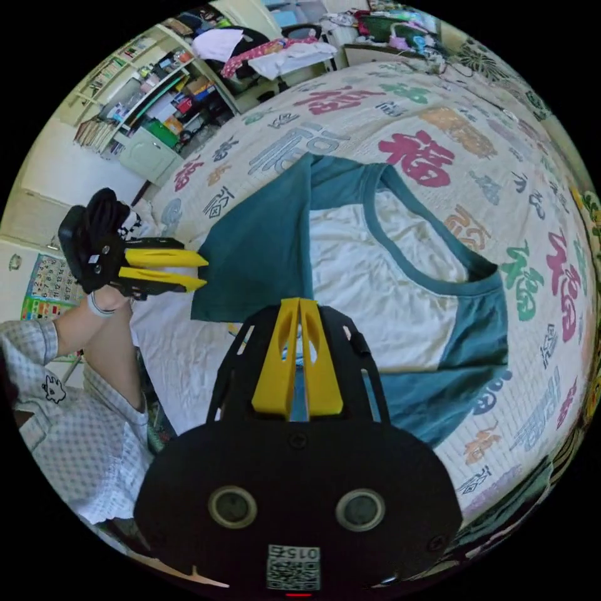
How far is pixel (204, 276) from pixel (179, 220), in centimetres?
About 24.3 cm

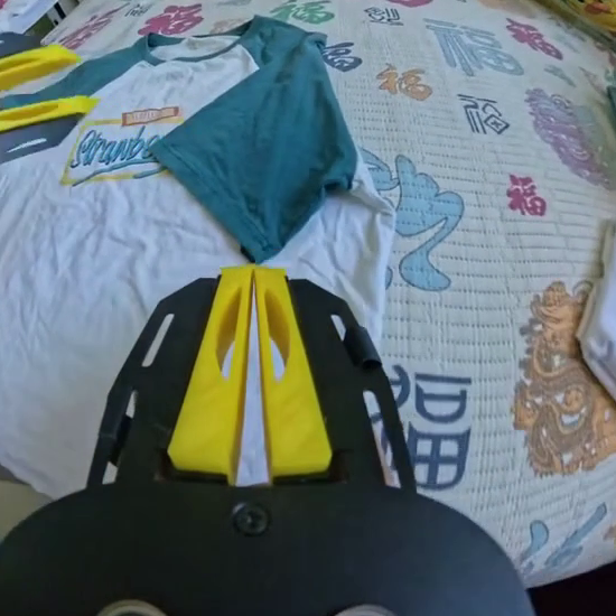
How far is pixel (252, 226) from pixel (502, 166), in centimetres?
About 32.0 cm

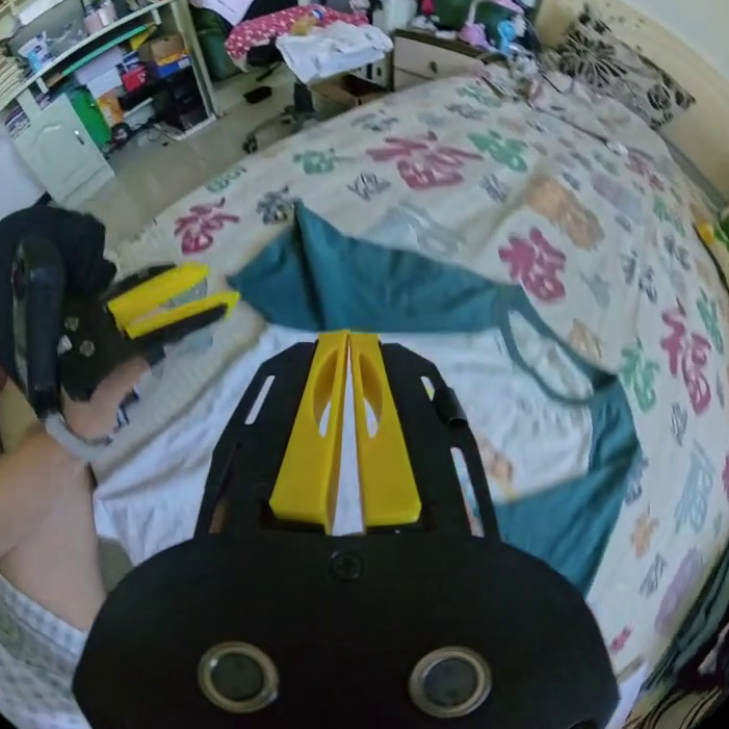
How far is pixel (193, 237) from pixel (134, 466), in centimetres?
About 43.3 cm

